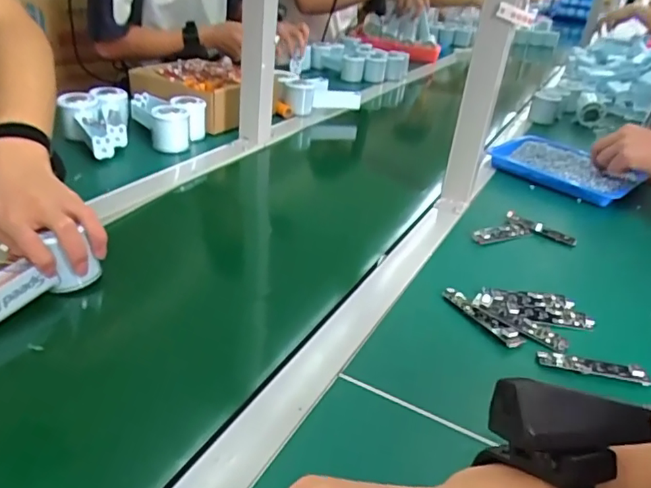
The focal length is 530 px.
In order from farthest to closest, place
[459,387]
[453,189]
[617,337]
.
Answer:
[453,189] → [617,337] → [459,387]

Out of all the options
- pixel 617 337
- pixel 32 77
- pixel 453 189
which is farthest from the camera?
pixel 453 189

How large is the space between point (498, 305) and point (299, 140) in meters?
0.63

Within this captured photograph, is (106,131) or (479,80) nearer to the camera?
(106,131)

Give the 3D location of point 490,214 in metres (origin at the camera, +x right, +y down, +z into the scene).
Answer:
(0.227, -0.041, 0.738)

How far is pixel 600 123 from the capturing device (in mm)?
1210

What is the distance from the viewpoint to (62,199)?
1.664 feet

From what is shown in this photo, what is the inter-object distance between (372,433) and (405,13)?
1.43 m

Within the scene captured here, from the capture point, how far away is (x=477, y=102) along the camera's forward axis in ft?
3.06

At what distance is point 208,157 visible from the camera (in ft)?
2.78

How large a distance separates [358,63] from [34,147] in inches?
36.15

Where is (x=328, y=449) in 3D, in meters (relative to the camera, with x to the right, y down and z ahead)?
(0.002, 0.147, 0.382)

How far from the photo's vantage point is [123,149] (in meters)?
0.79

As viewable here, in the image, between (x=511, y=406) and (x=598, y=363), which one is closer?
(x=511, y=406)

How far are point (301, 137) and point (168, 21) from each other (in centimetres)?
41.8

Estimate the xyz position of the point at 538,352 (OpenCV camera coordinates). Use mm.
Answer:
(192, 98, 483)

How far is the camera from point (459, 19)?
2.27m

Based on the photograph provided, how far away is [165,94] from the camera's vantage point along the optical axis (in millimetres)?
885

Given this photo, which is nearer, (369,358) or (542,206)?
(369,358)

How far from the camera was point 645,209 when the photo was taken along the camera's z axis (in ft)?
2.64

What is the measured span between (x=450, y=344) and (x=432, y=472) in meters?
0.14

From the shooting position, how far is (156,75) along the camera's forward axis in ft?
2.93

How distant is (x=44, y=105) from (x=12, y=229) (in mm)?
169
